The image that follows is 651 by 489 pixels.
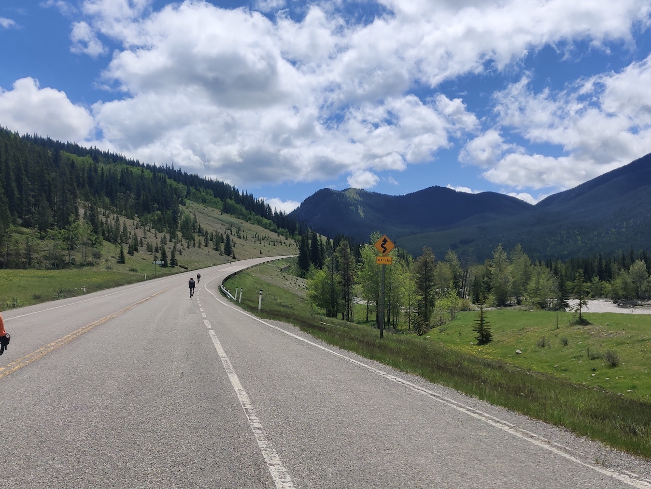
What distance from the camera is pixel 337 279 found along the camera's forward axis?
67334 mm

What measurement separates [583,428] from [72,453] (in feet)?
25.1

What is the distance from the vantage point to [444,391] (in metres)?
10.1

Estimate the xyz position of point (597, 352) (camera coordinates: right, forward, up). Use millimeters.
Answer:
(22725, 38618, -9219)

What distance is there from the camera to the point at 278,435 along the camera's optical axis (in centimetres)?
622

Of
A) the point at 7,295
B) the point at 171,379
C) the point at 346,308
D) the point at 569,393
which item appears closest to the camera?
the point at 171,379

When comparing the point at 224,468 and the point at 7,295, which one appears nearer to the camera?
the point at 224,468

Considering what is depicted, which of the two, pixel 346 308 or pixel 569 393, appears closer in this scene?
pixel 569 393

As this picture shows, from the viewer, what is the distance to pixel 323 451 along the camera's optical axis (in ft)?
18.5

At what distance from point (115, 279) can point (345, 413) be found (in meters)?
68.0

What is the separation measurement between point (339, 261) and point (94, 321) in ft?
169

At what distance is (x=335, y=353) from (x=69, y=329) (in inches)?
424

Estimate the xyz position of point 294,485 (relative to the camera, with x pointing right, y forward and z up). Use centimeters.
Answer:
(-33, 460, -252)

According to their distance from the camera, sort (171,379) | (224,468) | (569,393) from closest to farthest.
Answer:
(224,468)
(171,379)
(569,393)

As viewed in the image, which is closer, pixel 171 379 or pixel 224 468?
pixel 224 468

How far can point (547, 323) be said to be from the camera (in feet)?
197

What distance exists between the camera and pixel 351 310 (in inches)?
2748

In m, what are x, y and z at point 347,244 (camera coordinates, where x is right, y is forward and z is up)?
(3.36, 72.30, -0.31)

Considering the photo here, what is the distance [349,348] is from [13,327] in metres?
13.8

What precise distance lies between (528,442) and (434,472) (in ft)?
7.27

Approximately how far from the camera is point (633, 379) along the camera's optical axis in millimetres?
30777

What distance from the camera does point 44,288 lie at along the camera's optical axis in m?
45.9

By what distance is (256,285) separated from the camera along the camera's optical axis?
73.9 m
